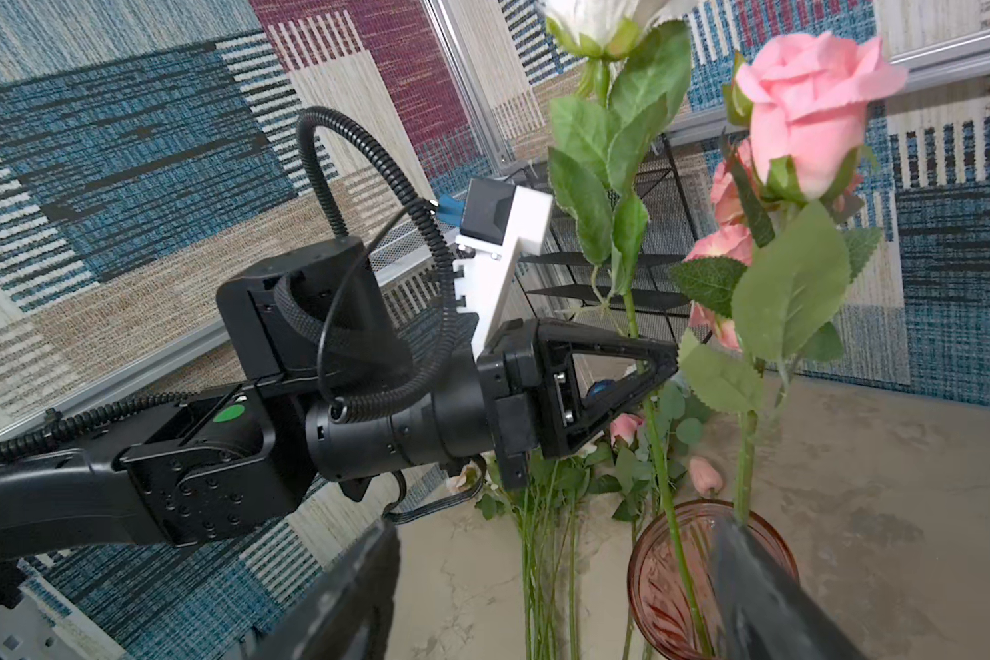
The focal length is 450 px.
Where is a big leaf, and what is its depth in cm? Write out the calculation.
Location: (791, 288)
Edges: (739, 338), (841, 236)
Apparent size = sqrt((841 - 739)^2 + (338 - 236)^2) = 144 px
Physical size ≈ 6.4 cm
Depth = focal length * physical size / apparent size = 450 * 6.4 / 144 = 20.0 cm
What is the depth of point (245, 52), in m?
0.65
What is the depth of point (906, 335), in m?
0.57
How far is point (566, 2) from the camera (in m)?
0.18
